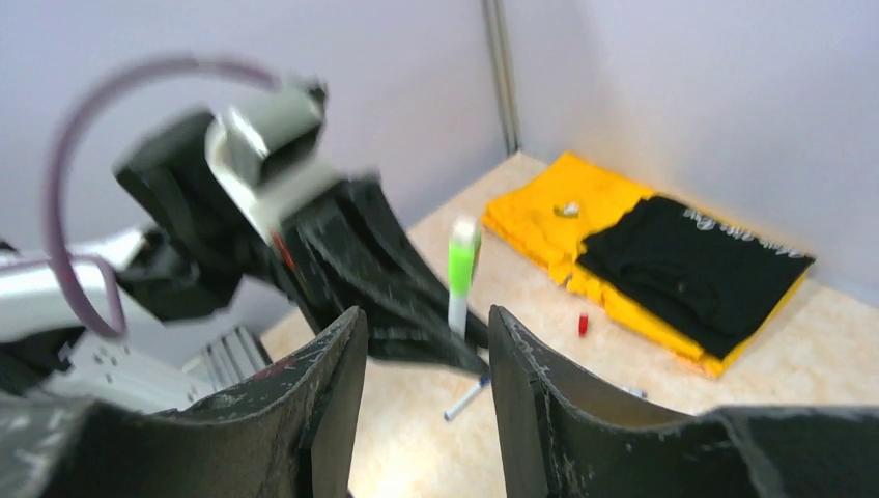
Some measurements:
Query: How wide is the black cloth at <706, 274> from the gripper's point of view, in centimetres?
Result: 25.7cm
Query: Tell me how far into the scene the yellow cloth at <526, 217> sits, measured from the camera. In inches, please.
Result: 34.0in
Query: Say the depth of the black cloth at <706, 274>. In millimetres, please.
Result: 668mm
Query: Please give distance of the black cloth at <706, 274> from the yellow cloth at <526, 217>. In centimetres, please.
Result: 32.2cm
